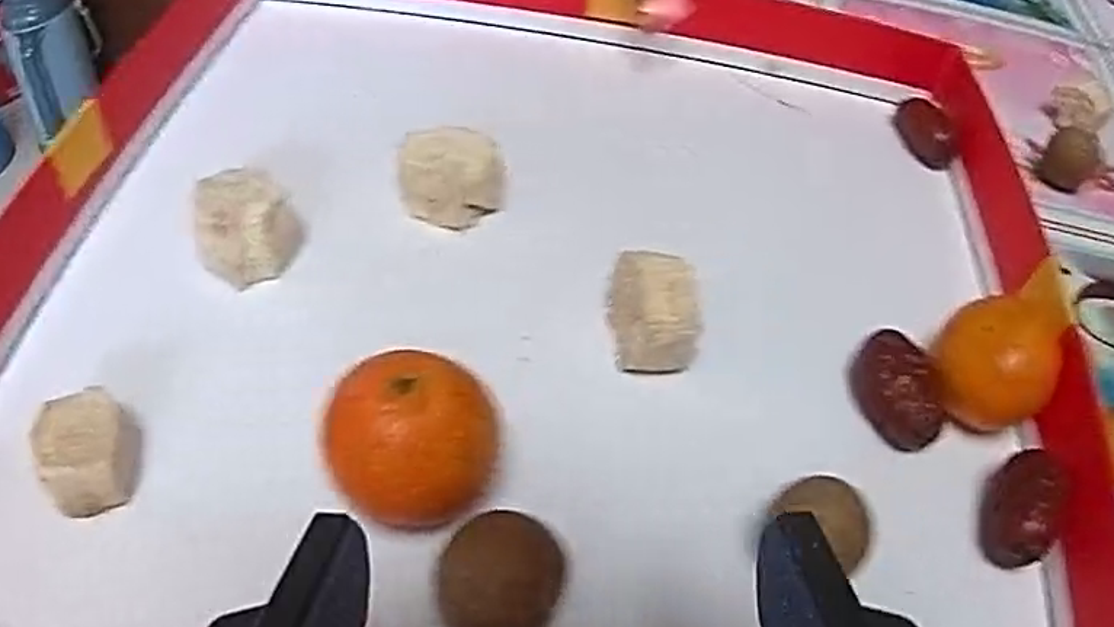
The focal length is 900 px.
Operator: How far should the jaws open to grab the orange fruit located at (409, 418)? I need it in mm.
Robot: Around 33mm, I'd say.
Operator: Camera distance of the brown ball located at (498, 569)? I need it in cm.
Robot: 15.1cm, roughly.
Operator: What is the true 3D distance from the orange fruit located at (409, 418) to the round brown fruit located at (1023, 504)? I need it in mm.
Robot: Approximately 132mm.
